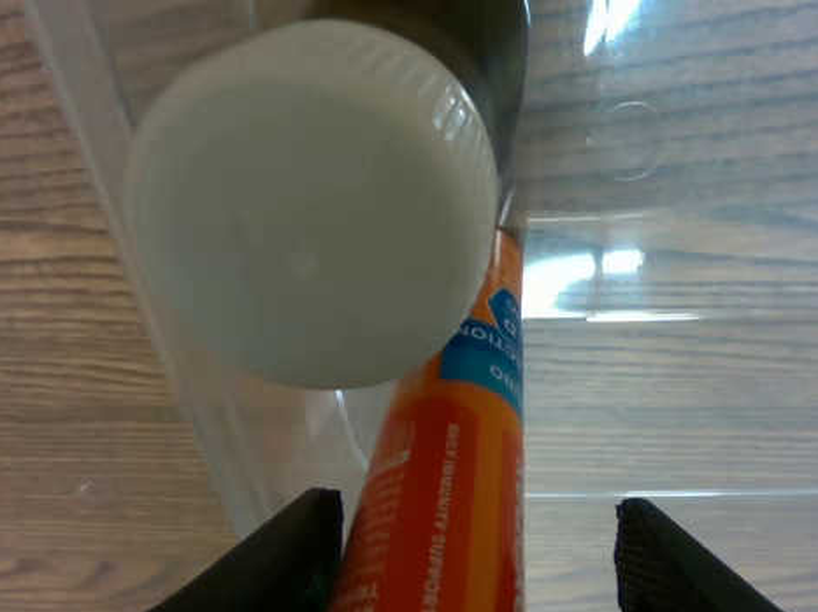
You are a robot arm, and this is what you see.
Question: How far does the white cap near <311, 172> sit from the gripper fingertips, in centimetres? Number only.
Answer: 6.9

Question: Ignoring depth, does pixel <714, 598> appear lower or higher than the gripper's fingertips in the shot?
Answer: lower

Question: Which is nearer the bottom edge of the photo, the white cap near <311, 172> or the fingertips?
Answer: the fingertips

